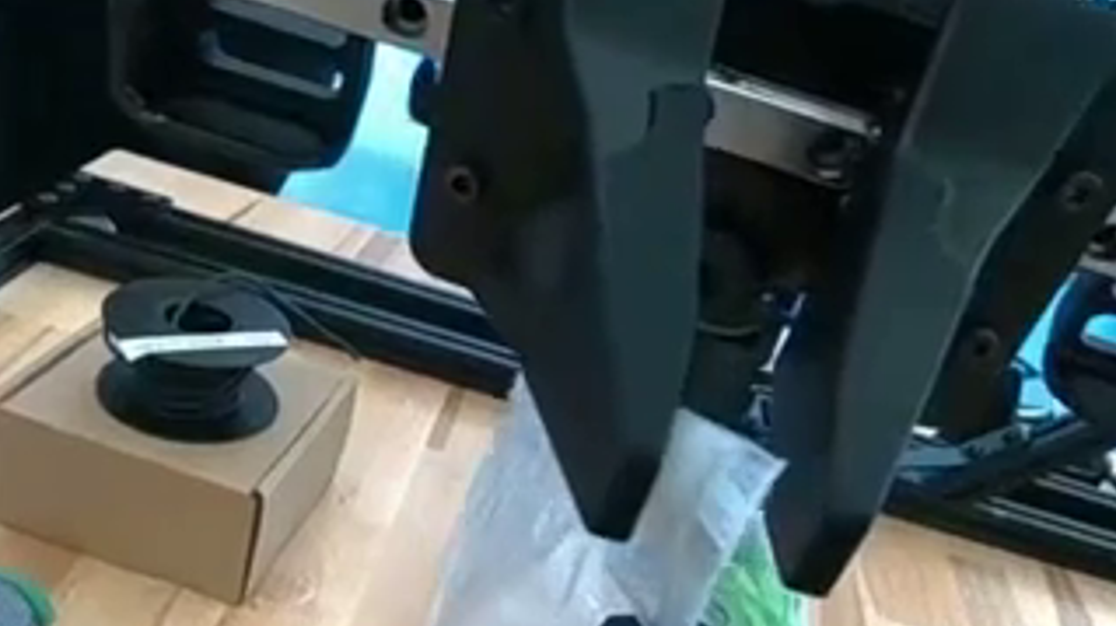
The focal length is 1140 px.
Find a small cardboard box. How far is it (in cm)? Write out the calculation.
Pixel: (187, 508)
Opposite edges: (1, 392), (321, 494)
Span in pixels = √((321 - 1)² + (494 - 392)²) = 336 px
True span ≈ 12.4 cm
Depth = focal length · true span / span in pixels = 1140 · 12.4 / 336 = 42.1 cm
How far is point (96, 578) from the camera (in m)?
0.412
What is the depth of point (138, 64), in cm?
16.7
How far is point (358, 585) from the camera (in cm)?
45.0
